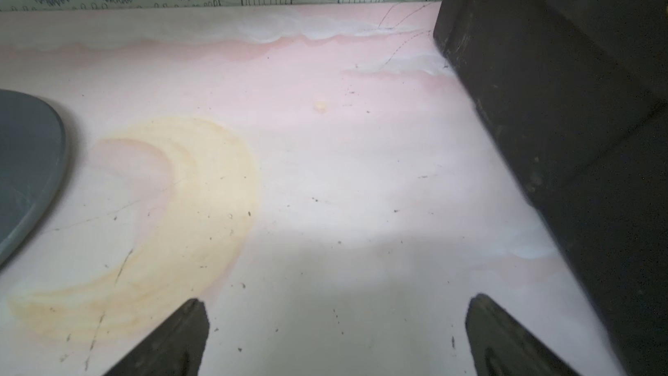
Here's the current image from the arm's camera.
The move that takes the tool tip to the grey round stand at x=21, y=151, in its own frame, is 21.5 cm left, 0.7 cm up and 10.6 cm forward.
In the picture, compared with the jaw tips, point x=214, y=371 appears lower.
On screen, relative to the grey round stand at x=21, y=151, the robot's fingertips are lower.
